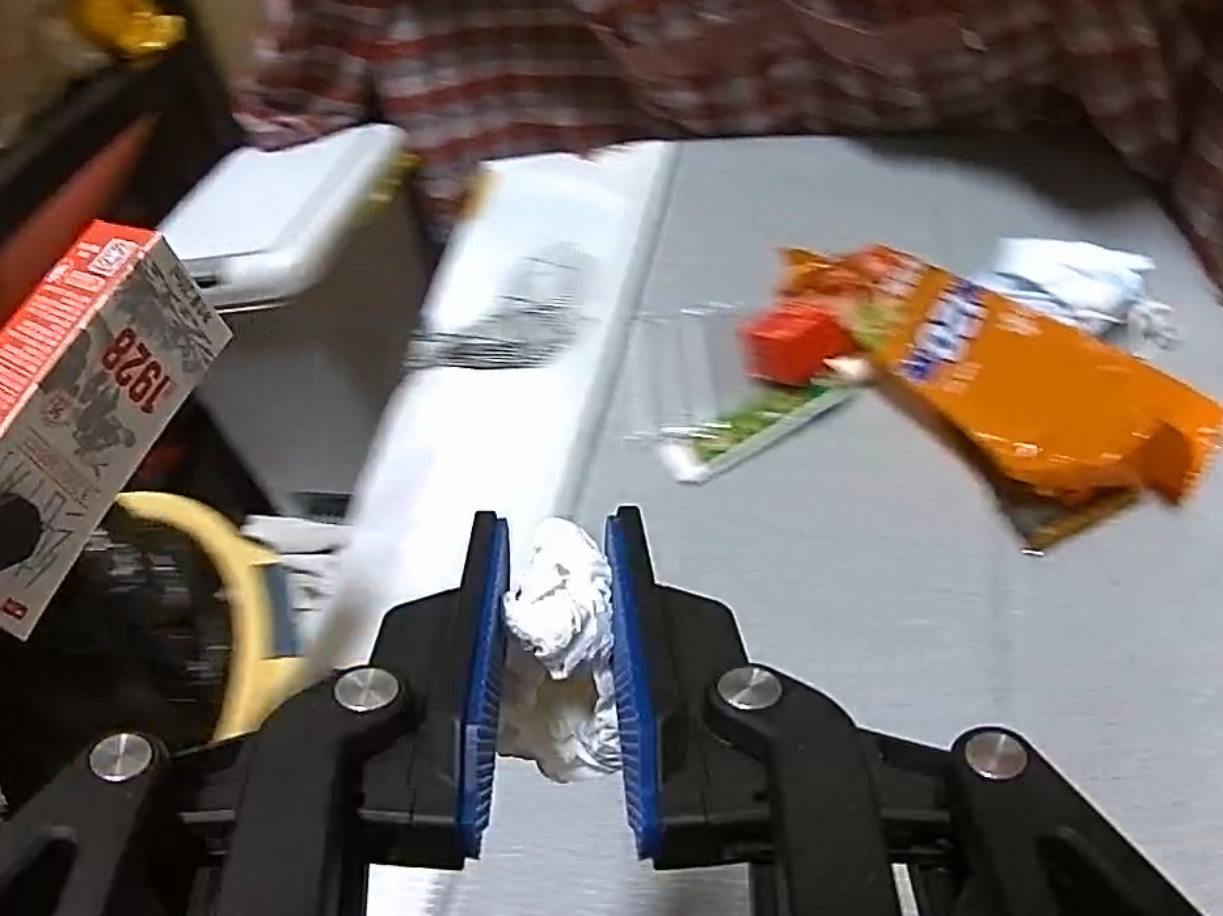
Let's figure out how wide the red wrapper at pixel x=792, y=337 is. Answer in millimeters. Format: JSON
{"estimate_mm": 54}
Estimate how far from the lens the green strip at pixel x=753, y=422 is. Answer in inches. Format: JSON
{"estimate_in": 15.1}
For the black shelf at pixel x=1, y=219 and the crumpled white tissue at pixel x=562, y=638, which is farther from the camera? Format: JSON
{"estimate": "black shelf"}
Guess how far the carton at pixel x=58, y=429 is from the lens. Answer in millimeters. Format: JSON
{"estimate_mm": 186}
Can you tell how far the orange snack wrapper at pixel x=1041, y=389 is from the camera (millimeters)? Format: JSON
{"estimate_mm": 322}
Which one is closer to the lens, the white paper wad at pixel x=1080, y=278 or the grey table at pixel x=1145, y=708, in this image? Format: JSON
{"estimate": "grey table"}
